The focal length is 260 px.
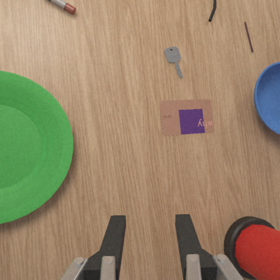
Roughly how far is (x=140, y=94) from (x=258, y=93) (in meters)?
0.20

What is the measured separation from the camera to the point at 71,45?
37.8cm

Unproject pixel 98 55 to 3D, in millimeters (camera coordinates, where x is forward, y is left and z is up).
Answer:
(384, 60, 124)

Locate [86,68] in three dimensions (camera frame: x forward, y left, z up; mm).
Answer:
(379, 77, 103)

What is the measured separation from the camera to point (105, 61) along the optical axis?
38.5cm

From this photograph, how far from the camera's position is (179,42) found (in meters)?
0.41

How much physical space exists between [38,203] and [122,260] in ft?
0.45

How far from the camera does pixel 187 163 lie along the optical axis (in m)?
0.39

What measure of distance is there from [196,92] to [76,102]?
0.18 m

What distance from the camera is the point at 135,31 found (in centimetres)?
39.9

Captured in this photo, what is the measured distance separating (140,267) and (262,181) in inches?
9.27

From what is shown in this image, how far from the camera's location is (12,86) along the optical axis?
346mm

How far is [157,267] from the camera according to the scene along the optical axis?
1.210ft

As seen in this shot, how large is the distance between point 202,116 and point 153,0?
7.82 inches

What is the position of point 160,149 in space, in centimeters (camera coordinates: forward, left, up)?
(38.7, -3.1, -1.4)

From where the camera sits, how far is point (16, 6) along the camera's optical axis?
369mm

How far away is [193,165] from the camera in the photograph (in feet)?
1.30

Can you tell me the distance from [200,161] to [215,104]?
0.317 ft
